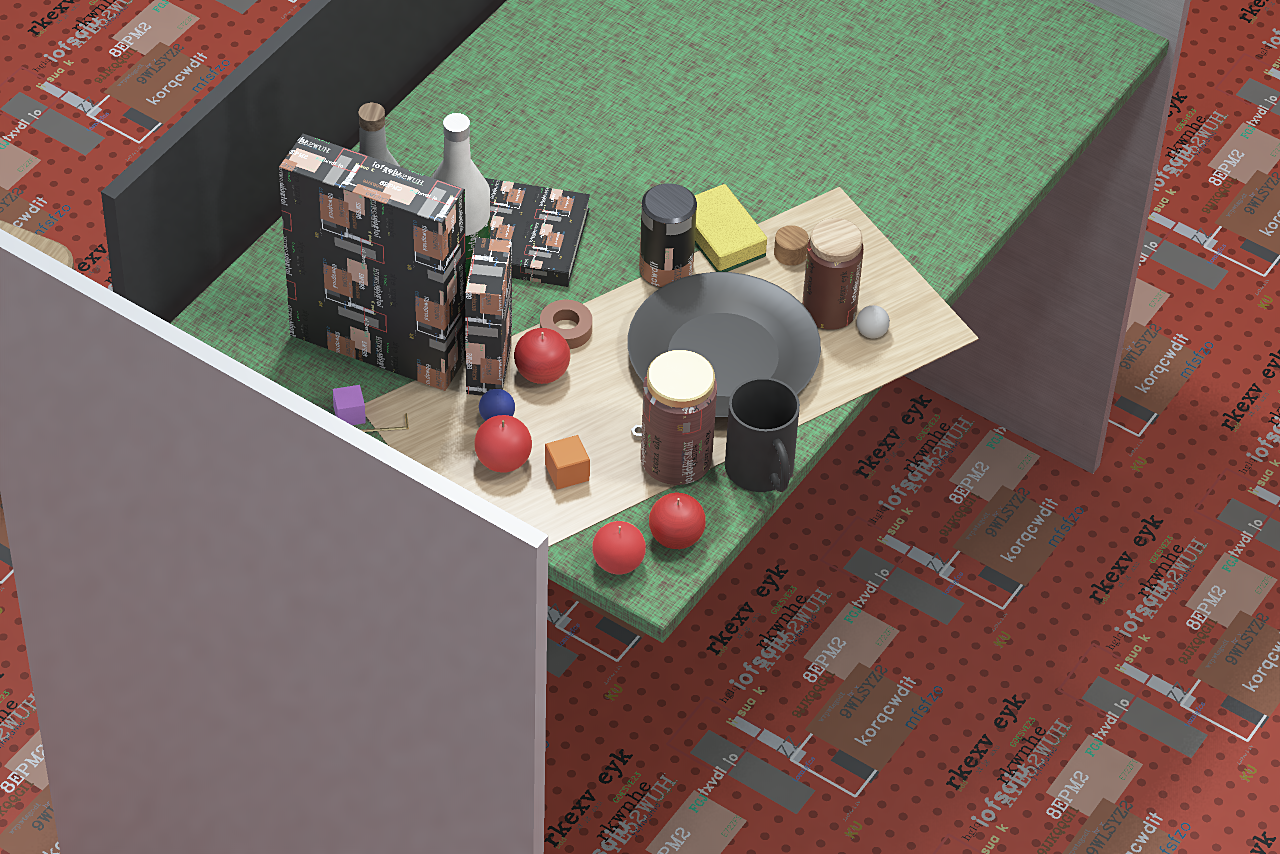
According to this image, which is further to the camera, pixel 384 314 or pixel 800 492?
pixel 800 492

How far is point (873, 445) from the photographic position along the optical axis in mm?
5466

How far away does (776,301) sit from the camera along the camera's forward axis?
4.43 m

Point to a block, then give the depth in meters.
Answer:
(567, 462), 4.232 meters

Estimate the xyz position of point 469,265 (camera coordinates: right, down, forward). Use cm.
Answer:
(-20.1, -19.1, 435.0)

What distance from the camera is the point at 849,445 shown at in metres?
5.46

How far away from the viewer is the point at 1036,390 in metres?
5.39

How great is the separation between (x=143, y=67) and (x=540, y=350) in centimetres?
182.1

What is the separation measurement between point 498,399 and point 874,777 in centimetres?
106.5

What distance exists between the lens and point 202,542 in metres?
4.06

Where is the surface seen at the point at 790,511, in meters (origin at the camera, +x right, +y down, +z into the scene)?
(0.220, 0.123, 5.381)

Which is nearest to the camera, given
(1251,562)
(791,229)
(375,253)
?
(375,253)

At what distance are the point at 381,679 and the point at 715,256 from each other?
0.76 metres

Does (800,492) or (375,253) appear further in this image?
(800,492)

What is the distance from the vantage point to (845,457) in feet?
17.88

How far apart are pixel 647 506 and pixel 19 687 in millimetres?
1278

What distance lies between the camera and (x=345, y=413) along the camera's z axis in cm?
429.5

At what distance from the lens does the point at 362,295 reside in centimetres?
428.2

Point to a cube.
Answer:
(349, 404)
